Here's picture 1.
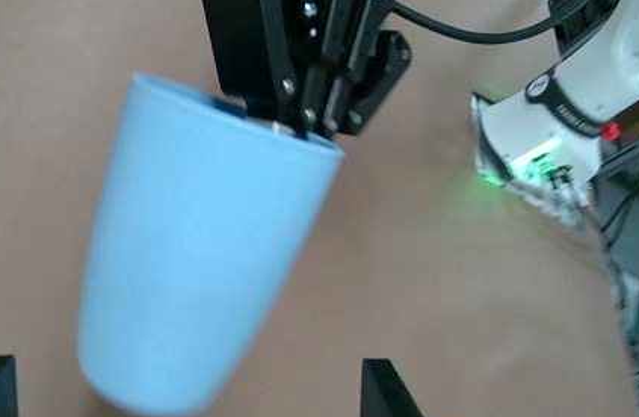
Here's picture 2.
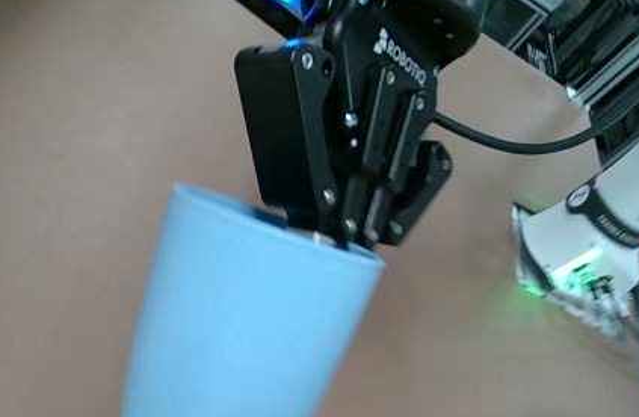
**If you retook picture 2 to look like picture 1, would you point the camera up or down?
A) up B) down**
B

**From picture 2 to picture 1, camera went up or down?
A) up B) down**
B

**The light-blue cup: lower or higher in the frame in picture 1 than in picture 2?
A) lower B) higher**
B

